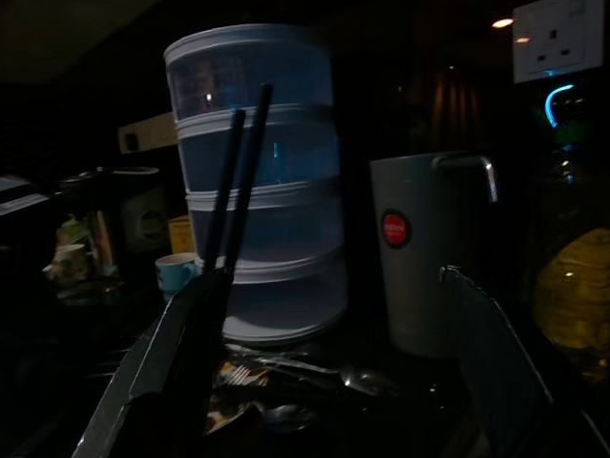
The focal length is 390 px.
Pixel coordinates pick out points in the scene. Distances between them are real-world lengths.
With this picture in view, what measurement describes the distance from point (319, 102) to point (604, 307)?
40.6 centimetres

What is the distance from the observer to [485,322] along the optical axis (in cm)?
8.3

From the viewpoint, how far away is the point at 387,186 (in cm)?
45.4

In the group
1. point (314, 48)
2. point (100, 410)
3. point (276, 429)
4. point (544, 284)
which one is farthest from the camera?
point (314, 48)

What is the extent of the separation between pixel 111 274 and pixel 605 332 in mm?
911

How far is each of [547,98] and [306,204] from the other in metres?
0.307

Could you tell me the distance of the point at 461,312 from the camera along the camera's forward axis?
96mm

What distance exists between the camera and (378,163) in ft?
1.513

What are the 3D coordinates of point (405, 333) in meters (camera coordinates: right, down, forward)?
(0.124, 0.127, 0.475)

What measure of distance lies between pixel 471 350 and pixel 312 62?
0.511 metres

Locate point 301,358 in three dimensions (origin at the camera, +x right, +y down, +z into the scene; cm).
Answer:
(-0.4, 15.8, 47.6)

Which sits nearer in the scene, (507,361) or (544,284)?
(507,361)

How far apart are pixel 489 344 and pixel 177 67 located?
0.533 meters

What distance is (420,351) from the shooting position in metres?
0.465

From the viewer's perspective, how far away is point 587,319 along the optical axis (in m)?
0.396

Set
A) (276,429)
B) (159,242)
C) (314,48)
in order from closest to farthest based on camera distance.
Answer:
(276,429) → (314,48) → (159,242)

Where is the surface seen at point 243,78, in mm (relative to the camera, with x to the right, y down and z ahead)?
(-78, -193, 489)

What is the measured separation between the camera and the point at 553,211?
39.7cm

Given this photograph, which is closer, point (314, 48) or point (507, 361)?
point (507, 361)

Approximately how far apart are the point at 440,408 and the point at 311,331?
20.1cm

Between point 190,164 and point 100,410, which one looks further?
point 190,164

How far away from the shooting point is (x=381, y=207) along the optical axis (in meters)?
0.470

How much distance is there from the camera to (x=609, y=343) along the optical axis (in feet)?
1.272
